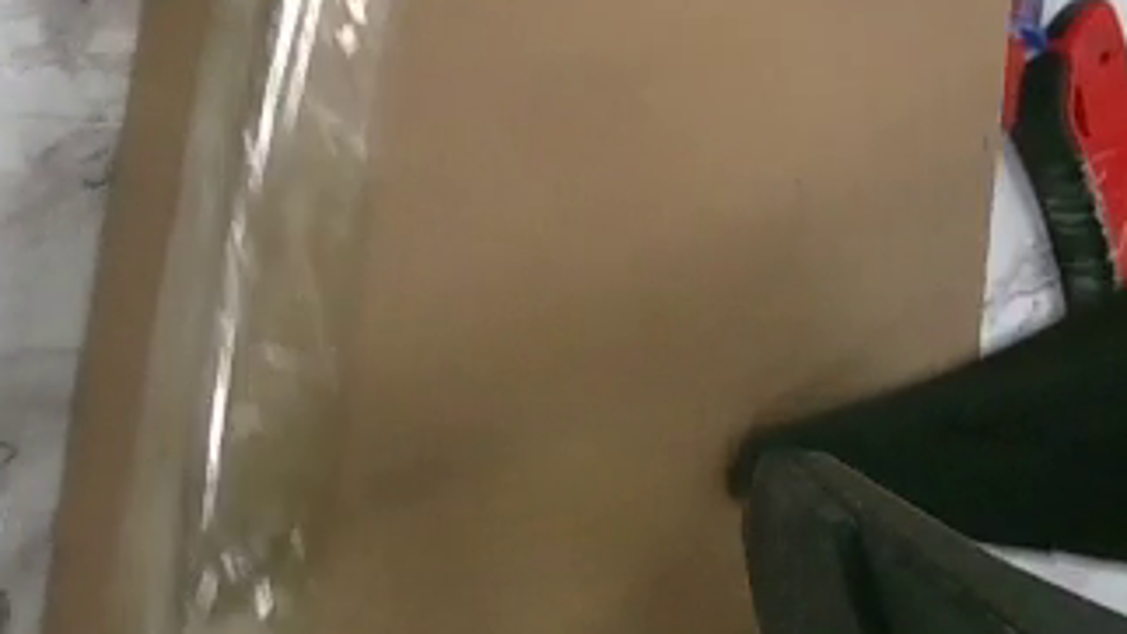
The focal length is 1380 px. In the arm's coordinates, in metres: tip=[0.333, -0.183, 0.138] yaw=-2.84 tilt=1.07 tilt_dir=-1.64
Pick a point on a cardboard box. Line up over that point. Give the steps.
Cardboard box: pixel (561, 148)
Going straight down, the gripper lands at: (113, 463)
Gap right in the image ≈ 0.074 m
Gap up in the image ≈ 0.054 m
Image right, in the arm's axes = (cos(yaw), sin(yaw)) = (cos(-2.84), sin(-2.84)) = (-0.955, -0.297)
Image up, in the arm's axes = (-sin(yaw), cos(yaw)) = (0.297, -0.955)
Move = gap right × image right + gap up × image up = 0.074 × (-0.955, -0.297) + 0.054 × (0.297, -0.955) = (-0.055, -0.074) m
Goal = tip + move = (0.333, -0.183) + (-0.055, -0.074) = (0.278, -0.257) m
Length of the move = √((-0.055)² + (-0.074)²) = 0.092 m
Lined up already (within 0.02 m)? 0.092 ≥ 0.02, so no
